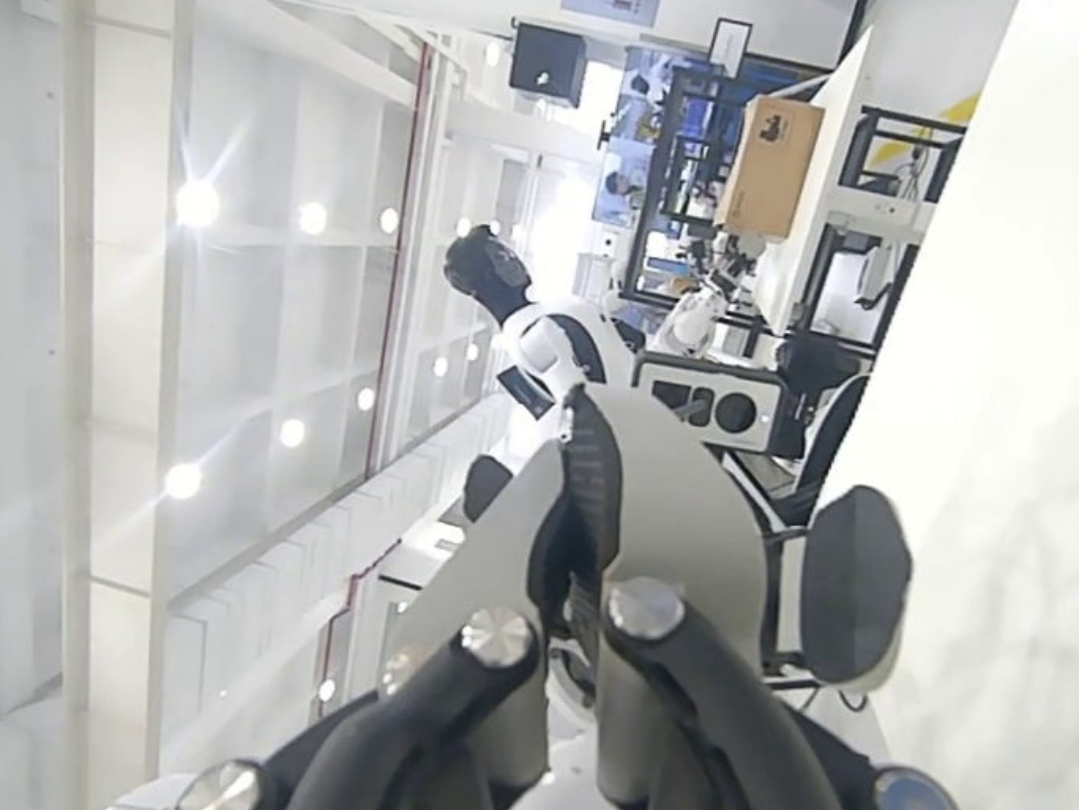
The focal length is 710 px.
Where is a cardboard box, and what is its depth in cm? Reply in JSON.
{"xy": [761, 195], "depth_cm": 176.4}
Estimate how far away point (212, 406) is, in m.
4.13
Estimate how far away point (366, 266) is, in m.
5.11
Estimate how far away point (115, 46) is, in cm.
308.6
